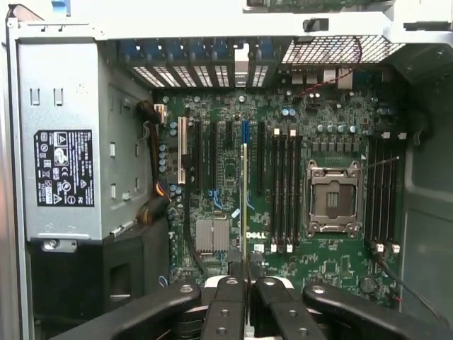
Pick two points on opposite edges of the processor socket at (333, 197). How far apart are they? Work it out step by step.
Physical span: about 8.4 cm
Opposite edges: (333, 231), (334, 167)
Span in pixels = sqrt((334 - 333)^2 + (231 - 167)^2) = 64 px
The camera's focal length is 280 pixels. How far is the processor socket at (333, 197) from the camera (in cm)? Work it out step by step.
Distance from the camera = focal length * physical span / span in pixels = 280 * 8.4 / 64 = 36.8 cm
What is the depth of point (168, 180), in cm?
37.6
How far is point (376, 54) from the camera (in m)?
0.291
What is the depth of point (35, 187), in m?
0.235
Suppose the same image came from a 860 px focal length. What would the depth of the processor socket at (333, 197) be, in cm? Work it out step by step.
Distance from the camera = focal length * physical span / span in pixels = 860 * 8.4 / 64 = 112.9 cm
